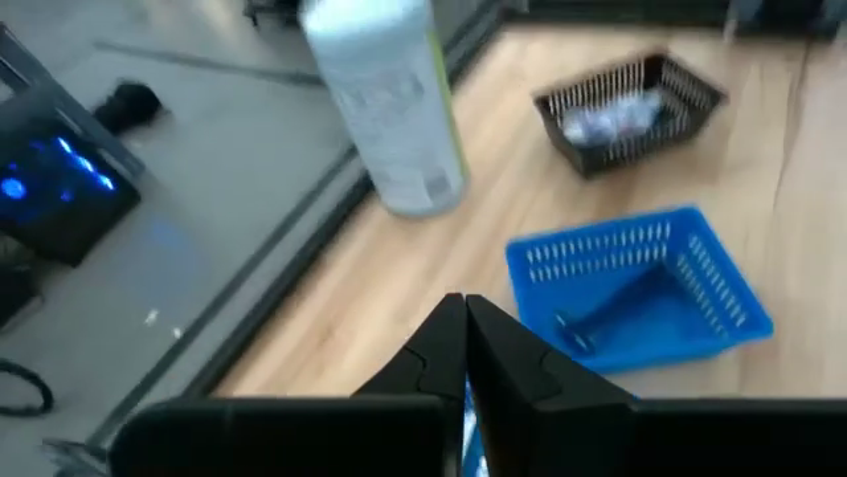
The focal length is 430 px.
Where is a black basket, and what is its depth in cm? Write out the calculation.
Pixel: (692, 98)
Edge pixels: (552, 141), (705, 80)
Apparent size = √((705 − 552)² + (141 − 80)²) = 165 px
Physical size ≈ 15.9 cm
Distance from the camera = focal length × physical size ÷ apparent size = 430 × 15.9 ÷ 165 = 41.4 cm
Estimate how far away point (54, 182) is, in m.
2.005
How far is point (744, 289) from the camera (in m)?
0.287
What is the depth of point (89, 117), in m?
2.151
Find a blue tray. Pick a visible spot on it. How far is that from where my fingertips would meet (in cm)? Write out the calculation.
Where the fingertips would meet: pixel (466, 317), depth ≈ 11.0 cm
Blue tray: pixel (695, 313), depth ≈ 33.3 cm
Forward = object depth − fingertip depth = 33.3 − 11.0 = 22.3 cm
Right of the fingertips ≈ 20.0 cm
Down from the fingertips ≈ 3.6 cm
Distance = √(forward² + right² + down²) = √(22.3² + 20.0² + 3.6²) = 30.2 cm
